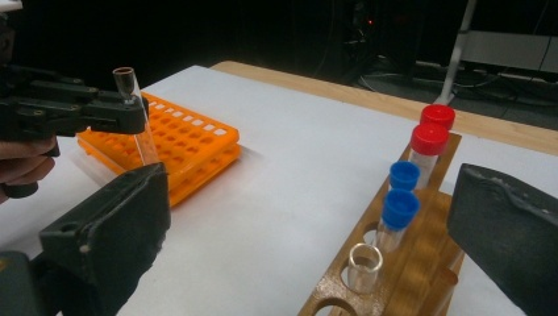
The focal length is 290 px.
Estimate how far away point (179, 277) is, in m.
0.26
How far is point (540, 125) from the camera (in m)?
1.37
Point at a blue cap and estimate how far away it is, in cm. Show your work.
Location: (402, 204)
Endpoints: (397, 229), (404, 190)
Apparent size = sqrt((404 - 397)^2 + (229 - 190)^2) = 40 px
Physical size: about 2.0 cm
Distance from the camera = focal length * physical size / apparent size = 290 * 2.0 / 40 = 14.5 cm
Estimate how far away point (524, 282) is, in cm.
6.6
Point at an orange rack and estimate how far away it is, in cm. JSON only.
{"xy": [198, 148], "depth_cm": 33.5}
